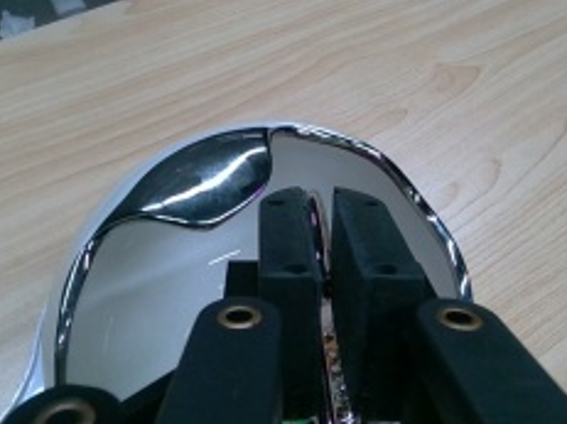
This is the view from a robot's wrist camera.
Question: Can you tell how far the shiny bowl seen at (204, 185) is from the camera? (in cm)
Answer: 14.8 centimeters

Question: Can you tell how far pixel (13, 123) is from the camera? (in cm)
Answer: 29.8 centimeters

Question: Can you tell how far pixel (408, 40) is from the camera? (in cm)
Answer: 36.1 centimeters

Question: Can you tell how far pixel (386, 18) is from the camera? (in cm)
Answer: 37.2 centimeters

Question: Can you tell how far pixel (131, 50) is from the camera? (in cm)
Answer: 33.5 centimeters

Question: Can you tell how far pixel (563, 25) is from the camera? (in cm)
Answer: 38.3 centimeters

